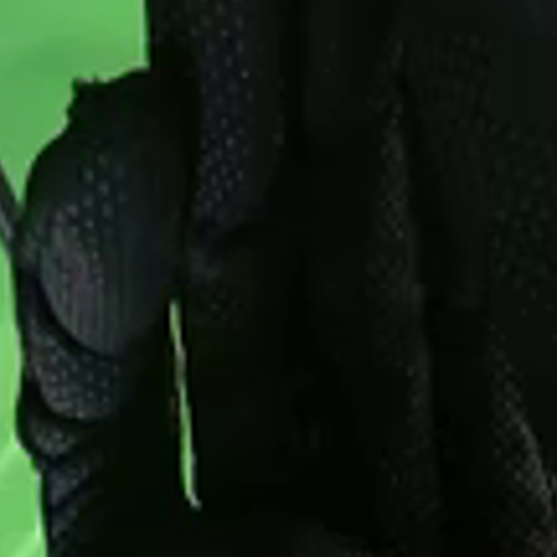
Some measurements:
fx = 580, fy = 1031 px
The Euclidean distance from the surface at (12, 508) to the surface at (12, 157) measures 41.3cm.
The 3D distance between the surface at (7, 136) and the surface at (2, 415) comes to 32.5cm.
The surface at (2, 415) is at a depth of 124.0cm.
